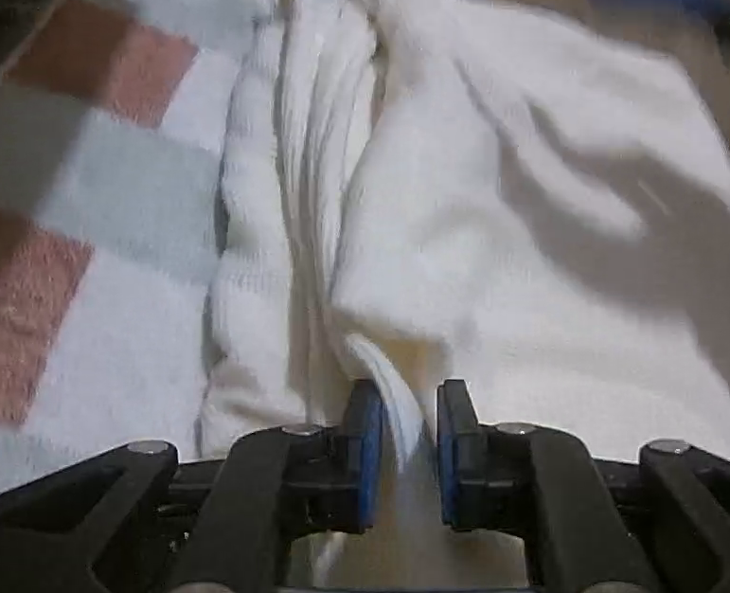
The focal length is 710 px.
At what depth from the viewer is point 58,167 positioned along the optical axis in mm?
223

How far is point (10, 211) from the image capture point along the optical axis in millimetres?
204

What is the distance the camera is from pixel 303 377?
0.620 feet

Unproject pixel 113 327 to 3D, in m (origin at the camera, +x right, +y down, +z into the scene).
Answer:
(-0.073, 0.010, 0.198)

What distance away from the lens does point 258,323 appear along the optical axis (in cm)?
19.6

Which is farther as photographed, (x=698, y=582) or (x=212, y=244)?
(x=212, y=244)

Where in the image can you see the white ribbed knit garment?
[546, 214]

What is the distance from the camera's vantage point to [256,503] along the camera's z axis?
0.277 ft

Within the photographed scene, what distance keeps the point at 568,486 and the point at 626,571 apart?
2.1 cm

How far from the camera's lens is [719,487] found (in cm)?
8.7

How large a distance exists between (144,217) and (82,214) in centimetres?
2.1

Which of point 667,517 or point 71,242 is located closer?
point 667,517

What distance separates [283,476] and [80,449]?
3.85 inches

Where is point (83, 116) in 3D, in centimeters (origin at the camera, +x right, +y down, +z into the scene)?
(-10.5, -6.5, 24.3)

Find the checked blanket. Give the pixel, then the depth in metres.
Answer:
(54, 176), 0.220 metres

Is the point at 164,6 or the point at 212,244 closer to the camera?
the point at 212,244

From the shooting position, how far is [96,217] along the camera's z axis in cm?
21.9

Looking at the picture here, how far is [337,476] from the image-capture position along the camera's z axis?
0.341 ft
